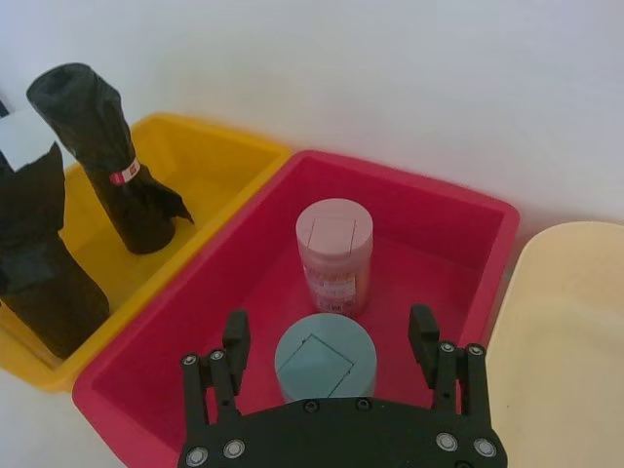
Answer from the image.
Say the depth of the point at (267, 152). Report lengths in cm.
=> Seen from the camera, the point at (267, 152) lies at a depth of 33.9 cm.
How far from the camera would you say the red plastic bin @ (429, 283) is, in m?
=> The red plastic bin @ (429, 283) appears at a camera distance of 0.304 m.
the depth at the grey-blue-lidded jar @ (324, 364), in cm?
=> From the viewpoint of this photo, the grey-blue-lidded jar @ (324, 364) is 18.3 cm away.
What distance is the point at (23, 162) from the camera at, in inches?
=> The distance between the lens and the point at (23, 162) is 18.4 in.
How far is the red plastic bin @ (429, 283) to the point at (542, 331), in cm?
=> Measured point to point, the red plastic bin @ (429, 283) and the point at (542, 331) are 8.4 cm apart.
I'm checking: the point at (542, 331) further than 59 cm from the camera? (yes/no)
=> No
